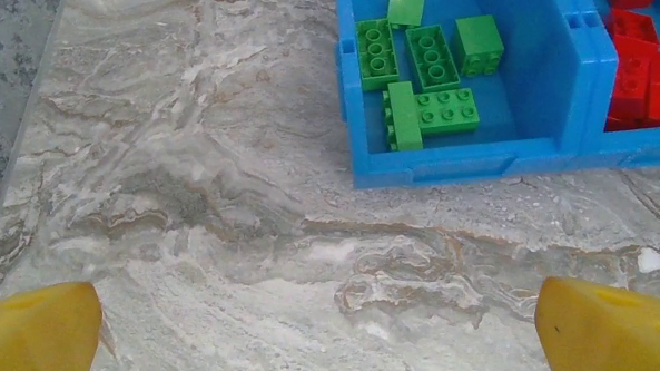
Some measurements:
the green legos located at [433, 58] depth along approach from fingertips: 31 centimetres
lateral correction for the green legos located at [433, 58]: right
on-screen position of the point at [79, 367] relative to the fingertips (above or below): below
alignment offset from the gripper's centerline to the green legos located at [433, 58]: right by 10 centimetres / down by 3 centimetres
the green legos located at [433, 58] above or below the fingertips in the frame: above
